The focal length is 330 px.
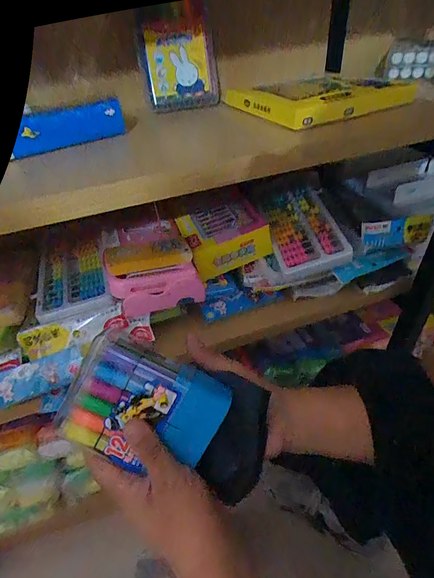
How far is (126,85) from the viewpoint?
1.521ft

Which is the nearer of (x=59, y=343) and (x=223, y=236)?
(x=59, y=343)

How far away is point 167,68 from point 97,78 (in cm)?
11.3

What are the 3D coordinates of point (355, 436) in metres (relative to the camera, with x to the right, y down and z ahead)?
(0.122, 0.130, 0.290)

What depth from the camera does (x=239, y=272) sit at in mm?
495

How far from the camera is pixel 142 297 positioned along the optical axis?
1.359ft

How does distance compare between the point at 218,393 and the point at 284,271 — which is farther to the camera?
the point at 284,271

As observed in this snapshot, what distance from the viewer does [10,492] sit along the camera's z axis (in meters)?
0.527

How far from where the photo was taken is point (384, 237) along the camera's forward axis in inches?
17.54

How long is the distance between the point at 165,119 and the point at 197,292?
0.262 m

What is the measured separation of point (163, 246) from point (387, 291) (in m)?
0.357

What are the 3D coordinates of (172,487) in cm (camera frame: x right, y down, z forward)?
(-3.2, 14.3, 23.7)

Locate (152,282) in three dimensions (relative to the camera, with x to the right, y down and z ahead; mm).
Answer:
(-80, -9, 407)

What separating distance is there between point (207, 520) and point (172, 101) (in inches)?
18.92

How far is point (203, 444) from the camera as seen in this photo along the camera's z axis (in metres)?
0.253

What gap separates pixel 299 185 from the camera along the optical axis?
0.546m

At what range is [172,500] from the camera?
234 millimetres

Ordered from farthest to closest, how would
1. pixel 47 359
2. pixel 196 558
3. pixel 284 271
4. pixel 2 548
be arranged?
pixel 2 548 → pixel 284 271 → pixel 47 359 → pixel 196 558

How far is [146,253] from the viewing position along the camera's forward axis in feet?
1.426

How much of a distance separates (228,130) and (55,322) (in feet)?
1.129

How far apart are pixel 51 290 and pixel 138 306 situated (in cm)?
13.2

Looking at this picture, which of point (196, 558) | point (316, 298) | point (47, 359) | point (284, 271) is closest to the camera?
point (196, 558)

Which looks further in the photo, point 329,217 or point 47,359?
point 329,217
